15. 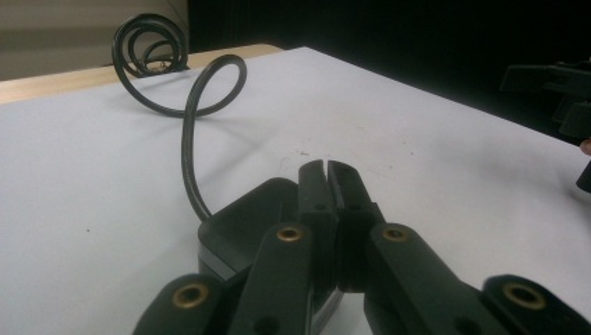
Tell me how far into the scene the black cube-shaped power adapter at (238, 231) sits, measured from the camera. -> Around 5.0 inches.
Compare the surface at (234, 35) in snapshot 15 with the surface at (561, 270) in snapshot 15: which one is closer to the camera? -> Going with the surface at (561, 270) in snapshot 15.
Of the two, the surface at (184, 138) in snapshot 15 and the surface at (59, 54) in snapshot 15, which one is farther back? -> The surface at (59, 54) in snapshot 15, it's more distant.
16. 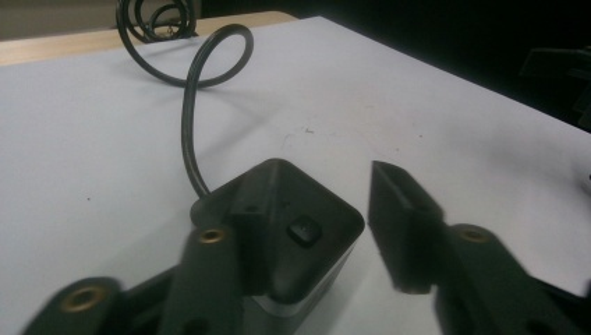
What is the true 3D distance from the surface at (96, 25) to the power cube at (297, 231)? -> They're about 62.3 inches apart.
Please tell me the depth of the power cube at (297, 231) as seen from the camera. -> 5.0 inches from the camera.
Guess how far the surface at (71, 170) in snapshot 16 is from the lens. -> That's 7.7 inches.
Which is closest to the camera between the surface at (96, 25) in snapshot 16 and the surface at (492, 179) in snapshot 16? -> The surface at (492, 179) in snapshot 16 is closest.
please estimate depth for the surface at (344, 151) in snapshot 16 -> That's 10.8 inches.
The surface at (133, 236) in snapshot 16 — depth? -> It's 6.8 inches away.
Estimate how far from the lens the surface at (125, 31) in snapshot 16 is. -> 10.9 inches or so.
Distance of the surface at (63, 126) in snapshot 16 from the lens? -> Depth: 8.9 inches.
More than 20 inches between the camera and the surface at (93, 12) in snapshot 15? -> yes
